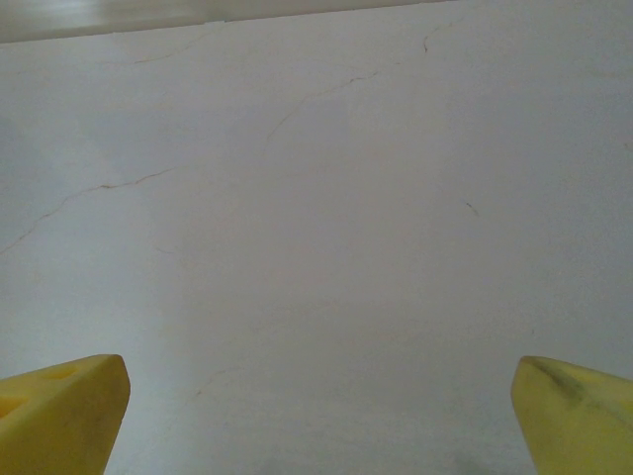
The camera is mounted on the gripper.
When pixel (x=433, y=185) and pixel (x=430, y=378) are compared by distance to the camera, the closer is pixel (x=430, y=378).
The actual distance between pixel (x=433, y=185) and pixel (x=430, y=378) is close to 4 inches.
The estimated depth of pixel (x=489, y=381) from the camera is 6 inches.
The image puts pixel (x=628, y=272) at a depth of 7 inches.
